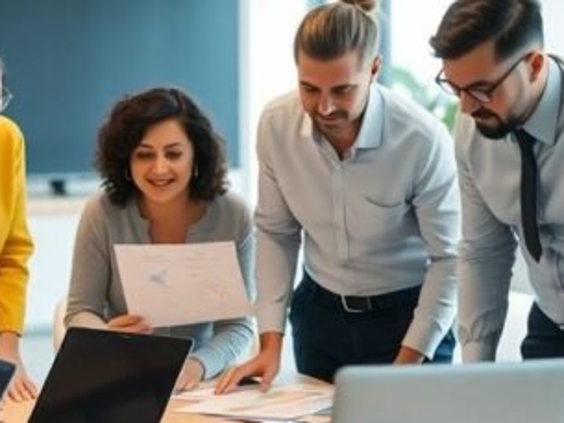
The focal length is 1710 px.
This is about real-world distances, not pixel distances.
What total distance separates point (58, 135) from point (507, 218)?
5.14 m

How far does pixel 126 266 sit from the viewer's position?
3.50 metres

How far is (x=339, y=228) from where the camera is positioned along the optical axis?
375 centimetres

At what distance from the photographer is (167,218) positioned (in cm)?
366

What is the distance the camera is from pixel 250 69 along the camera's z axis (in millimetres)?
8714

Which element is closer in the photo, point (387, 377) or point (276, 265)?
point (387, 377)

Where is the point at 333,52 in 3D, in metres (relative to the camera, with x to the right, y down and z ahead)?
(0.10, -0.32, 3.44)

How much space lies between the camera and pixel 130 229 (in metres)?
3.66

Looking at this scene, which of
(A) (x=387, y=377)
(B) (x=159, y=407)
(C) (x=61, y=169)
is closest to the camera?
(A) (x=387, y=377)

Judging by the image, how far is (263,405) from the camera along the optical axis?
130 inches

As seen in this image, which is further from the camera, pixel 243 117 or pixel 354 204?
pixel 243 117

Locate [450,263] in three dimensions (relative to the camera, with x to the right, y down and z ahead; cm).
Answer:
(36, 11, 364)

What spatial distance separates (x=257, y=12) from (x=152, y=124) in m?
5.20

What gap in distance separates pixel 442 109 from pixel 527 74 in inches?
168

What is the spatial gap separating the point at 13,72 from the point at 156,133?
15.7 ft

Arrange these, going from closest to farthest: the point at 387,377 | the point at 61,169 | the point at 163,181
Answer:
the point at 387,377 < the point at 163,181 < the point at 61,169

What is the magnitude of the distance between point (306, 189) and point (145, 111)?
15.7 inches

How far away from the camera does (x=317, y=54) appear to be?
3.45m

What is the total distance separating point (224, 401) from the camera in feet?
11.1

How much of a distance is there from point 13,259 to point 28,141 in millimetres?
4413

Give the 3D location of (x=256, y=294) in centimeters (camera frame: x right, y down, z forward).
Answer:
(-6, 18, 379)

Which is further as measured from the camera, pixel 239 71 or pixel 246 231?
pixel 239 71

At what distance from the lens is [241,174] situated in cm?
881
